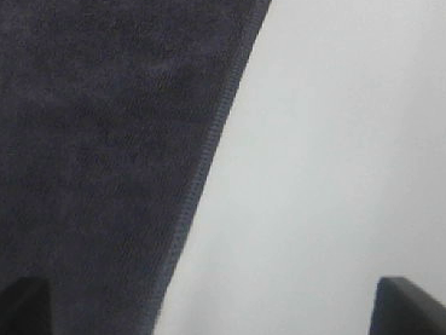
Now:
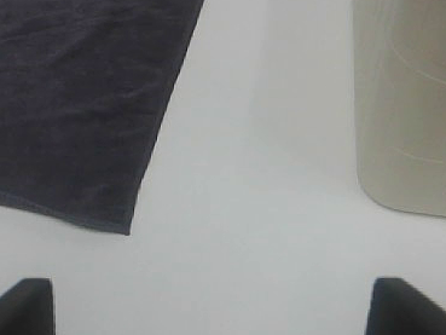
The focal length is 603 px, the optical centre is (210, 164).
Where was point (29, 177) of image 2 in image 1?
out of view
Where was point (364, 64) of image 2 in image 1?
out of view
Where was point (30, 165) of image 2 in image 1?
out of view
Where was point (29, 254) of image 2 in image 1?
out of view
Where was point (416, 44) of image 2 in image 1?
out of view
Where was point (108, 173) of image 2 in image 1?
[99, 267]
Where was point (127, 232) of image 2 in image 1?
out of view
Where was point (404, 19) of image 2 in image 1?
out of view
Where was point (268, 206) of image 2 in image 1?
out of view
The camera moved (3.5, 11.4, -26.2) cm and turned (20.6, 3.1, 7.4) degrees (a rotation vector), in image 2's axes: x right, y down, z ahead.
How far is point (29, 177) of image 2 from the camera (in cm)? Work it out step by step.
Same point in image 1: out of view, so can't triangulate
Depth by eye ≈ 45.2 cm
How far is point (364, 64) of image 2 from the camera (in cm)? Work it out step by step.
Same point in image 1: out of view, so can't triangulate
Depth by eye ≈ 47.6 cm
